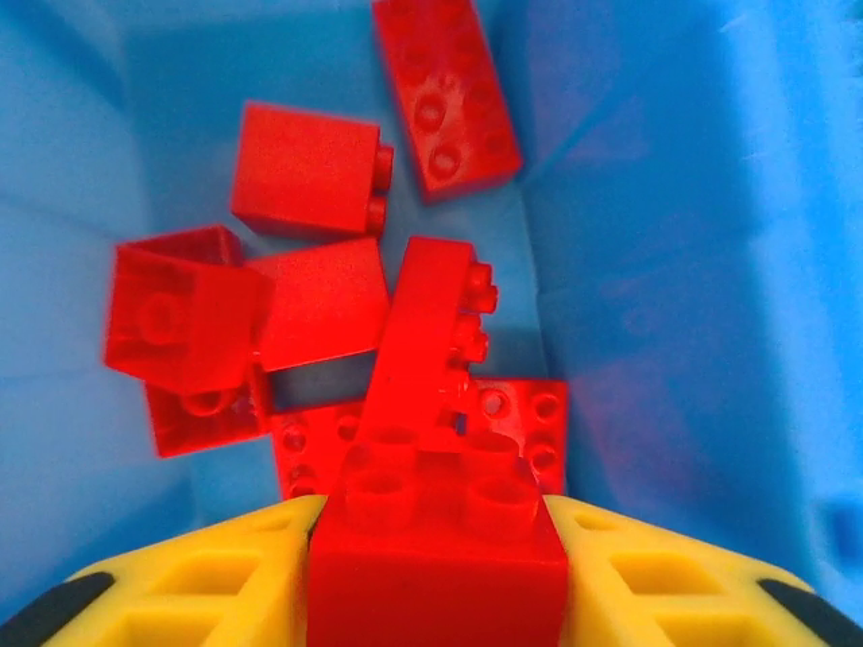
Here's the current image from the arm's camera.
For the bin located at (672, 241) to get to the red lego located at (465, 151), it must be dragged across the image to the left.
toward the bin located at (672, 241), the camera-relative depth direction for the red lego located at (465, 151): closer
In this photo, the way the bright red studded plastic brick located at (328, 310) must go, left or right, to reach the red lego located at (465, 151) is right.
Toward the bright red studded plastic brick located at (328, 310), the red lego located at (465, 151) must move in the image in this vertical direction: down.
